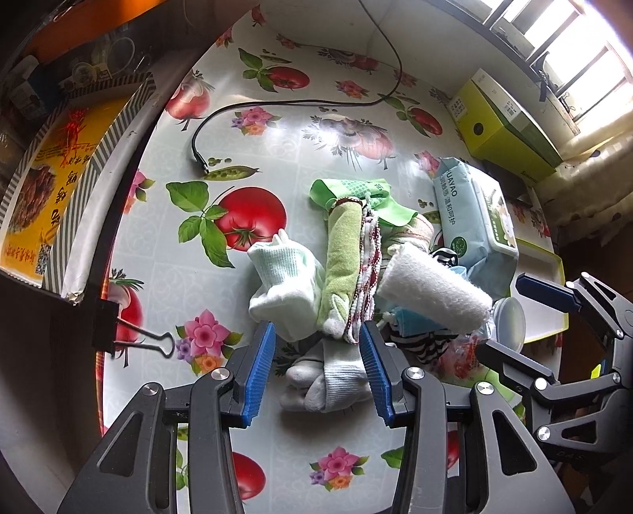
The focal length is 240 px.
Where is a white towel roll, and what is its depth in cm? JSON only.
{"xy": [416, 282], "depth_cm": 17.6}
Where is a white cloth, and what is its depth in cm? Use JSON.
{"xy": [287, 299], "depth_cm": 16.2}
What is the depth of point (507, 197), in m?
0.345
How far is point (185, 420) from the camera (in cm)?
6.2
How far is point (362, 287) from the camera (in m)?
0.176
